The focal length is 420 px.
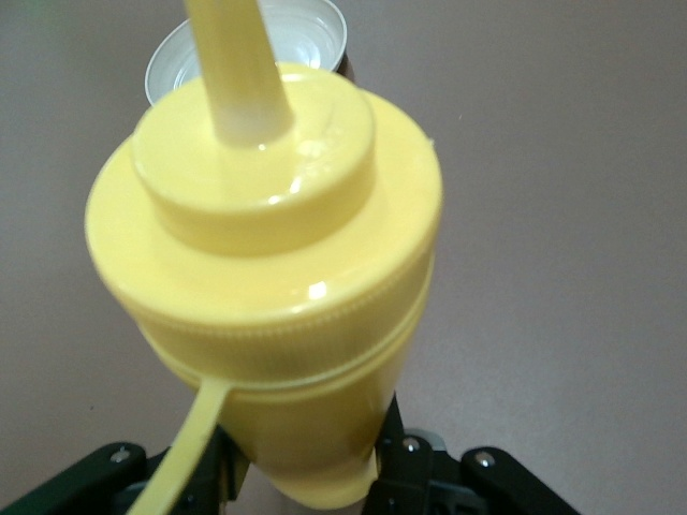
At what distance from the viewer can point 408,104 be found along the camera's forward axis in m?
0.352

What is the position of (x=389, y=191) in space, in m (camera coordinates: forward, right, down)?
(0.069, 0.007, -0.011)

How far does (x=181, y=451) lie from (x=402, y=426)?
0.071 metres

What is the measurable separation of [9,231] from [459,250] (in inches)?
15.29

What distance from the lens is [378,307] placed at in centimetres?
6.5

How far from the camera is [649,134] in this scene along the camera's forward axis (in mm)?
295

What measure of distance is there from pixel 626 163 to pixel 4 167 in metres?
0.550

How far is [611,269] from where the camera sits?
255 millimetres

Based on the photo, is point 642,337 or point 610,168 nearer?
point 642,337

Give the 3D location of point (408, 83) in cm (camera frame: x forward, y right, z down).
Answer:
(36.3, 5.5, -15.5)

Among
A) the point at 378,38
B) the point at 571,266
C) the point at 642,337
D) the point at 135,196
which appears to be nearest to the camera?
the point at 135,196

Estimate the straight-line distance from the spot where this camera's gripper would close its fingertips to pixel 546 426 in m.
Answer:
0.136

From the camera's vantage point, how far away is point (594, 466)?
210mm

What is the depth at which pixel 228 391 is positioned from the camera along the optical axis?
0.241ft

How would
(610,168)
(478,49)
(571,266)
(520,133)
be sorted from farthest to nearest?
(478,49)
(520,133)
(610,168)
(571,266)

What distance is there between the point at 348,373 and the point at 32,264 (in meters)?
0.376

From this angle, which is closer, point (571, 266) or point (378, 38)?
point (571, 266)

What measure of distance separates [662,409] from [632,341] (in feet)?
0.121

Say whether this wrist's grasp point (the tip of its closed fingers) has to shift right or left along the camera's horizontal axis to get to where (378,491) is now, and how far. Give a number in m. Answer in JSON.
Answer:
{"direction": "right", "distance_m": 0.018}

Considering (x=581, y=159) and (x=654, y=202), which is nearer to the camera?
(x=654, y=202)

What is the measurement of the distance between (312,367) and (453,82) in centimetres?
34.6

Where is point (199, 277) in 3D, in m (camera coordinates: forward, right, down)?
(0.062, -0.022, 0.003)

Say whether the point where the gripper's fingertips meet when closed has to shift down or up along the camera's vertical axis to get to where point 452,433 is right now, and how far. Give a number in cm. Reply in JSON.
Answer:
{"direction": "down", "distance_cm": 3.7}

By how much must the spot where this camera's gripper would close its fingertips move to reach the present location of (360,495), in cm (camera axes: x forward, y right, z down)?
(2.6, 1.7, 4.9)

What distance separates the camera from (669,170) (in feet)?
0.917

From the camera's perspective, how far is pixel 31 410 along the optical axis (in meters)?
0.282

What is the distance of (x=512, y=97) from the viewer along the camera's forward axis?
33.4 centimetres
